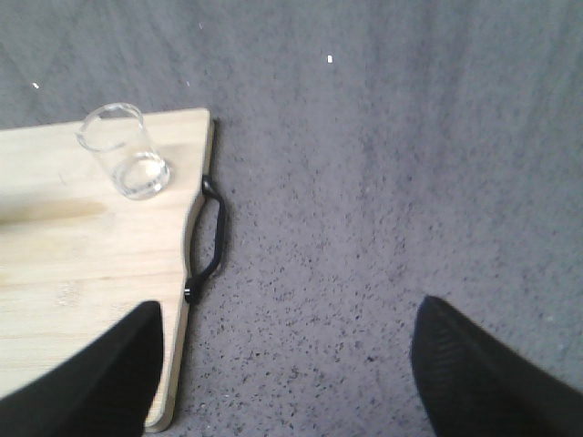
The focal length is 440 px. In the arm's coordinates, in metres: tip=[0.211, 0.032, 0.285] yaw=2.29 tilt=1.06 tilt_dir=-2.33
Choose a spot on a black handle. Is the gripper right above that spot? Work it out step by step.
Black handle: pixel (193, 287)
Spot straight below the gripper: below the image
Error right in the image ≈ -0.096 m
Error up in the image ≈ 0.108 m
Image right, in the arm's axes = (cos(yaw), sin(yaw)) = (cos(2.29), sin(2.29)) = (-0.659, 0.752)
Image up, in the arm's axes = (-sin(yaw), cos(yaw)) = (-0.752, -0.659)
Move = error right × image right + error up × image up = -0.096 × (-0.659, 0.752) + 0.108 × (-0.752, -0.659) = (-0.018, -0.143) m
New position = tip + move = (0.211, 0.032) + (-0.018, -0.143) = (0.193, -0.111) m
Distance to move = √((-0.018)² + (-0.143)²) = 0.144 m
Lined up (within 0.02 m)? 0.144 ≥ 0.02, so no
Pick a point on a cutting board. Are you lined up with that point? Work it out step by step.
Cutting board: pixel (87, 252)
Spot straight below the gripper: below the image
Error right in the image ≈ -0.180 m
Error up in the image ≈ 0.144 m
Image right, in the arm's axes = (cos(yaw), sin(yaw)) = (cos(2.29), sin(2.29)) = (-0.659, 0.752)
Image up, in the arm's axes = (-sin(yaw), cos(yaw)) = (-0.752, -0.659)
Move = error right × image right + error up × image up = -0.180 × (-0.659, 0.752) + 0.144 × (-0.752, -0.659) = (0.010, -0.230) m
New position = tip + move = (0.211, 0.032) + (0.010, -0.230) = (0.221, -0.198) m
Distance to move = √(0.010² + (-0.230)²) = 0.230 m
Lined up (within 0.02 m)? 0.230 ≥ 0.02, so no
